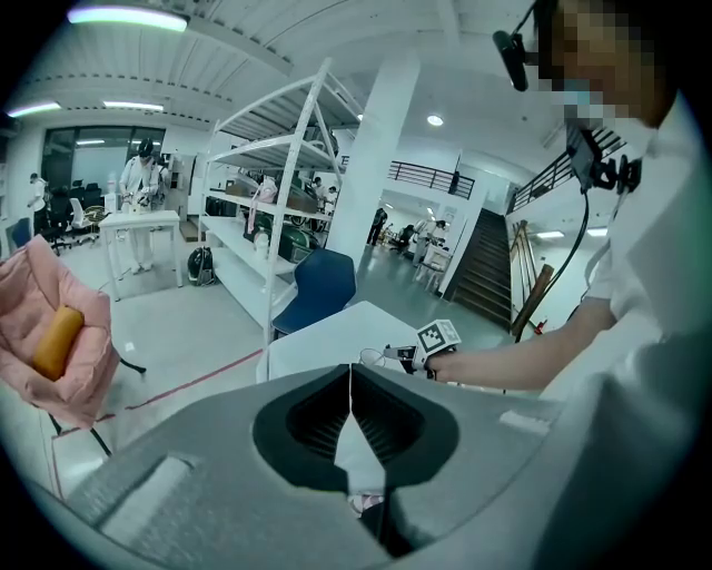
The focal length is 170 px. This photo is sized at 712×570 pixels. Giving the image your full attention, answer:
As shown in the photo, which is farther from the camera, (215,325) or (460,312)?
(460,312)

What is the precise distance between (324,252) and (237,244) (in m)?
0.872

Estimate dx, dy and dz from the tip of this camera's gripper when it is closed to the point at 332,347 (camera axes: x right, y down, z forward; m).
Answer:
(-0.089, 0.183, 0.476)

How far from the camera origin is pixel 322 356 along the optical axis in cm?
53.6

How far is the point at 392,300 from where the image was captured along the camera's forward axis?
233.8cm

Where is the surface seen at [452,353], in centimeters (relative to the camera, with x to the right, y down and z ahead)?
(22.0, 15.9, 33.0)

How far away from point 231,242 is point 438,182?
6513 mm

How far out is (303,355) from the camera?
514 mm

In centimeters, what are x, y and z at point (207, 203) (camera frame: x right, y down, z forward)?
(-399.2, -218.0, 344.0)

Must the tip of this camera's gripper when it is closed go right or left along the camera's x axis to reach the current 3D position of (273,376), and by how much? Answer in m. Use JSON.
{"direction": "left", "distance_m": 0.281}

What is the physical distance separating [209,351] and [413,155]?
7585 millimetres

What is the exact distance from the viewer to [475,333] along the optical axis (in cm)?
204.9

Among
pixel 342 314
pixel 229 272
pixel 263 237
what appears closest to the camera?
pixel 342 314

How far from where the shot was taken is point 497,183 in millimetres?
4370

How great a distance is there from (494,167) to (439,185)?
228.2 cm

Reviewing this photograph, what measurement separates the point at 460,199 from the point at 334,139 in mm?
5363

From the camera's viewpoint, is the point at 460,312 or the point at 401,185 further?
the point at 401,185

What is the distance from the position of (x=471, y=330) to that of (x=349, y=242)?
217.5 cm

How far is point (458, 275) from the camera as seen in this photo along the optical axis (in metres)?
2.576

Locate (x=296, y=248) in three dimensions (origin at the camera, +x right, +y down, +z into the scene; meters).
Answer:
(-0.459, -0.273, 1.279)

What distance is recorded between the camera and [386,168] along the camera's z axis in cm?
112.3

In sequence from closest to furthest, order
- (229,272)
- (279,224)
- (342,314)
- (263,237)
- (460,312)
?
1. (342,314)
2. (279,224)
3. (263,237)
4. (229,272)
5. (460,312)

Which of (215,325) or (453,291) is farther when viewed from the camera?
(453,291)

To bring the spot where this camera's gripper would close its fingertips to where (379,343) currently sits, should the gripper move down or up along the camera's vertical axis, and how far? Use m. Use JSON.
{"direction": "down", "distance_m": 0.205}

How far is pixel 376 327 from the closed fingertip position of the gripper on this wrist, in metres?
0.704

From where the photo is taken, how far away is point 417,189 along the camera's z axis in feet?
17.576

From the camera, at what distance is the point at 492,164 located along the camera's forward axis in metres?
4.259
